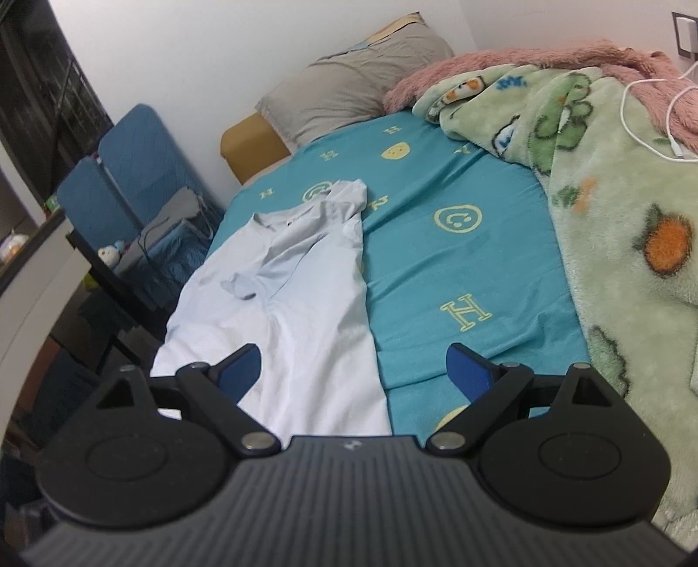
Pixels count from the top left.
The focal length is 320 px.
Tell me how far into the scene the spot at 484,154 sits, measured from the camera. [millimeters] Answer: It's about 549 millimeters away.
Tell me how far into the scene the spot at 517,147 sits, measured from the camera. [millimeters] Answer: It's about 454 millimeters away.
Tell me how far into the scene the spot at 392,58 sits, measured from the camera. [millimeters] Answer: It's about 894 millimeters away.
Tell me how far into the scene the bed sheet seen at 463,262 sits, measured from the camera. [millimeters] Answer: It's about 395 millimeters away.
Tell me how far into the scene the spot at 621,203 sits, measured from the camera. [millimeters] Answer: It's about 223 millimeters away.
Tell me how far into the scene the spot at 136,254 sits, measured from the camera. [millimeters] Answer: It's about 1002 millimeters away.
